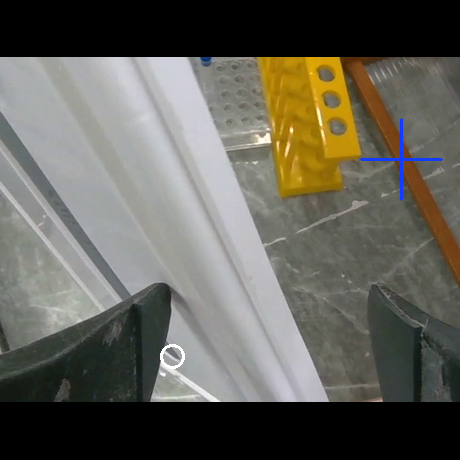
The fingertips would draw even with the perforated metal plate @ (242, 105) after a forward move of 38.3 centimetres.
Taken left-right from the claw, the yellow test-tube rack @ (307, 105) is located 2.8 centimetres to the right.
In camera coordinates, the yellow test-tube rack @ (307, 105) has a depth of 43.3 centimetres.
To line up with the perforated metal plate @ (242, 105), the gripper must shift left.
